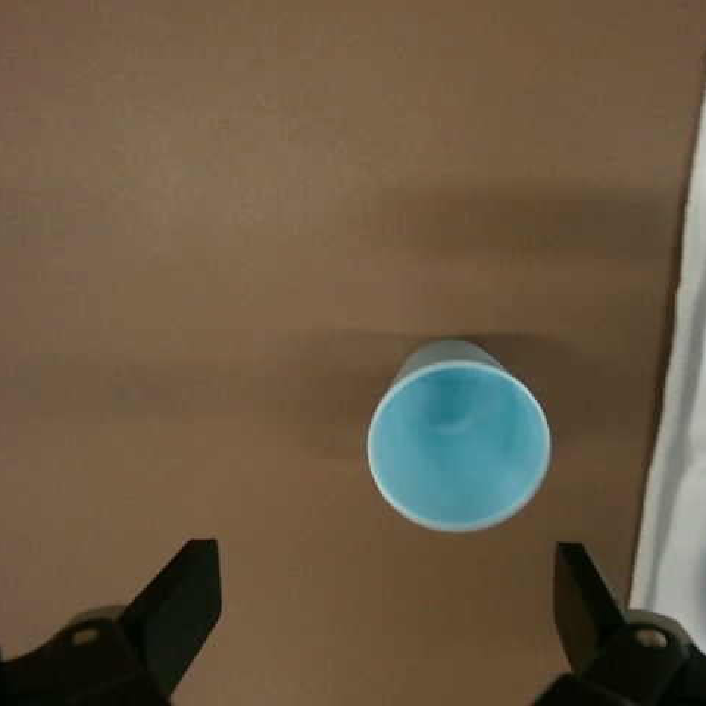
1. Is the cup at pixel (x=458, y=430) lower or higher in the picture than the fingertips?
The cup at pixel (x=458, y=430) is higher in the picture.
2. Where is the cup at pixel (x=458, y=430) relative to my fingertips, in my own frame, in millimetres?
To land the fingertips on the cup at pixel (x=458, y=430), translate the gripper 30 millimeters right, 9 millimeters up and 158 millimeters forward.
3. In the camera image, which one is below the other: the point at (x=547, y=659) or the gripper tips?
The point at (x=547, y=659) appears below the gripper tips in the camera image.
